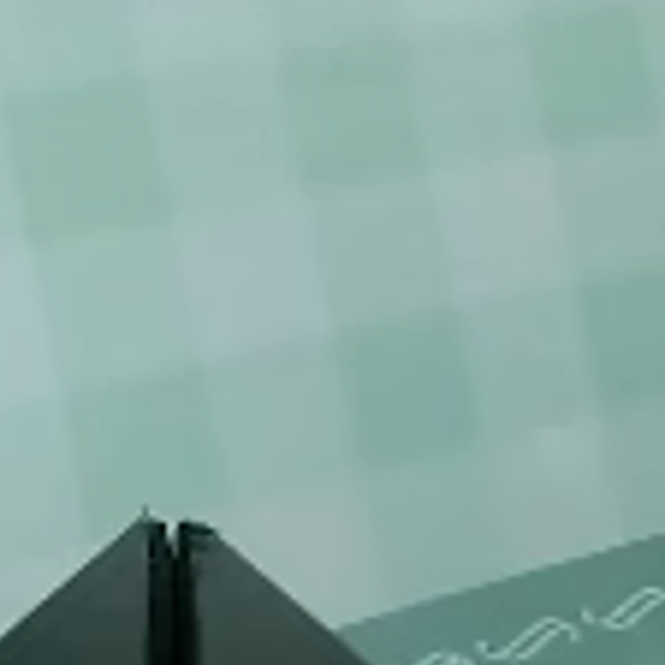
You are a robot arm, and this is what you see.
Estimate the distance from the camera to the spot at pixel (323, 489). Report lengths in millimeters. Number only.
391

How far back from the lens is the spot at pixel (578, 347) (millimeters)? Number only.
424

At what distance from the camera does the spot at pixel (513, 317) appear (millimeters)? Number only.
417

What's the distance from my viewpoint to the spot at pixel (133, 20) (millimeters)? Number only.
377

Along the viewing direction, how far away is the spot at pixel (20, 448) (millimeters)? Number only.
359

